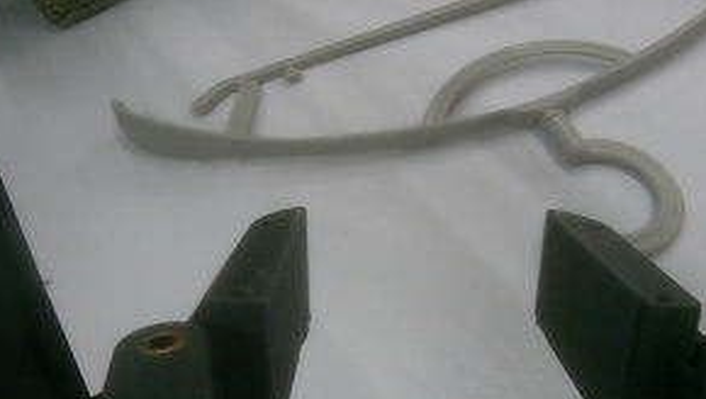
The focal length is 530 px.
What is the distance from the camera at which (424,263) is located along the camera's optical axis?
0.756ft

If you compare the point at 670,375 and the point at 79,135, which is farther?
the point at 79,135

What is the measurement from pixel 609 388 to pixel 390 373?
0.140 m

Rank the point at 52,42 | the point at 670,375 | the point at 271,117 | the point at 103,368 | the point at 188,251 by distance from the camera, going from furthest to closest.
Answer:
1. the point at 52,42
2. the point at 271,117
3. the point at 188,251
4. the point at 103,368
5. the point at 670,375

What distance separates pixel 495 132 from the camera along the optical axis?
0.875 feet

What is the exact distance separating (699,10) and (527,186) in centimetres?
16.5

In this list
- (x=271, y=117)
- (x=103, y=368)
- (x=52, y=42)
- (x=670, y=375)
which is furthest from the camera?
(x=52, y=42)

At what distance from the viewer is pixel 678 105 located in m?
0.260

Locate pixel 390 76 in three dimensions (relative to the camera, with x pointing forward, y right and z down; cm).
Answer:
(30.2, 2.2, -7.0)

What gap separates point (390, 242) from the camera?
0.786 feet

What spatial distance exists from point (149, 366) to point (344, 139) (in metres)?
0.212

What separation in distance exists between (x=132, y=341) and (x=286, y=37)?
0.289 m

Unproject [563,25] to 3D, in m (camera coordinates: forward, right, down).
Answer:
(0.306, 0.124, -0.102)

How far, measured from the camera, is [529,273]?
22.1 cm

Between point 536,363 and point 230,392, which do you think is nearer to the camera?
point 230,392

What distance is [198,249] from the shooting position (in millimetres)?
252

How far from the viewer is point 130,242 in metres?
0.260

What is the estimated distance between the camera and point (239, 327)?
73mm

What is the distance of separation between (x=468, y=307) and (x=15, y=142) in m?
0.271

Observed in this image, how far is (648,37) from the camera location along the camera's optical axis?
29.1 centimetres

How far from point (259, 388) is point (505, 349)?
0.153 m

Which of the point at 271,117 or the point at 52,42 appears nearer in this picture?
the point at 271,117

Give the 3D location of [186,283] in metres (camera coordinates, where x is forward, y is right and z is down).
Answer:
(0.242, -0.075, 0.038)
